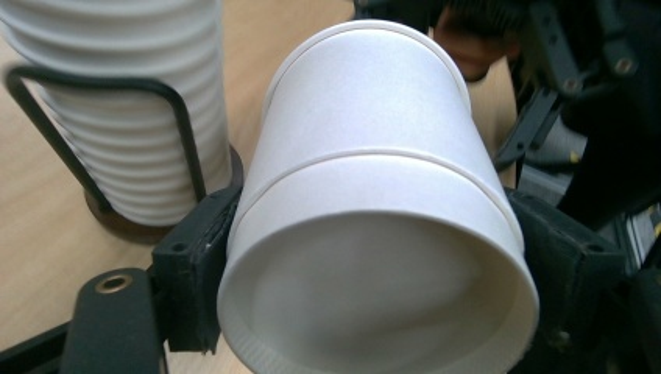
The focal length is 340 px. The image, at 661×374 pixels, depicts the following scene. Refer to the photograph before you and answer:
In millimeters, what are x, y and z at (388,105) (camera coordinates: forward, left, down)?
(76, -13, -18)

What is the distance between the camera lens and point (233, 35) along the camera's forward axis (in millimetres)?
395

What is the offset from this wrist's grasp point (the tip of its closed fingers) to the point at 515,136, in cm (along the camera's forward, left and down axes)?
(3.3, -7.1, -3.0)

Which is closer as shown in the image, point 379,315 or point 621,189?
point 379,315

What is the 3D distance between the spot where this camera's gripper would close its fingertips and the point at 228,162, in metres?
0.154

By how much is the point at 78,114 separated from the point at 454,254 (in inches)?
6.60

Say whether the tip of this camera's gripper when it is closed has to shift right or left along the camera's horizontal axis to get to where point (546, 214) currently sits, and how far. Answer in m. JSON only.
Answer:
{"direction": "right", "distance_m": 0.040}

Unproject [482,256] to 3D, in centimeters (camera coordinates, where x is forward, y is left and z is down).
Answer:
(7.3, -3.3, 1.5)

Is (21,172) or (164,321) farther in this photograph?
(21,172)

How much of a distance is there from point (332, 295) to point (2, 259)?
0.237 metres

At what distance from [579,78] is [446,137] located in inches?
4.42

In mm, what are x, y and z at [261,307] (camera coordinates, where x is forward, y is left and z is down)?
(81, 17, 29)

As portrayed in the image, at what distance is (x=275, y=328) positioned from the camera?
0.083 meters

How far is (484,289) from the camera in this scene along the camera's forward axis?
0.250ft

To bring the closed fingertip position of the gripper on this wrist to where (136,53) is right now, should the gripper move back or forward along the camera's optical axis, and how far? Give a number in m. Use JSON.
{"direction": "forward", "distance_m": 0.019}

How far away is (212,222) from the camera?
7.8 centimetres

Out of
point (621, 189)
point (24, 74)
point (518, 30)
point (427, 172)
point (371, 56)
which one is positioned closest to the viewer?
point (427, 172)

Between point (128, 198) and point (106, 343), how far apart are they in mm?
176

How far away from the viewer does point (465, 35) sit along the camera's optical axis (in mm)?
201

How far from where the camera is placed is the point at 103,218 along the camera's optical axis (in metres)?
0.222

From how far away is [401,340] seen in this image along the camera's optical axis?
84mm

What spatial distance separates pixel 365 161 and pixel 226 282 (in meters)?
0.037

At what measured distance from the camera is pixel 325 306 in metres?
0.080

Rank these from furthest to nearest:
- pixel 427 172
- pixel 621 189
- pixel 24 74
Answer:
1. pixel 621 189
2. pixel 24 74
3. pixel 427 172

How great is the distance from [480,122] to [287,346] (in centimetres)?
35.8

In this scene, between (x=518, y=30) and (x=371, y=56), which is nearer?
(x=371, y=56)

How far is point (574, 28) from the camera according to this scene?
6.15 inches
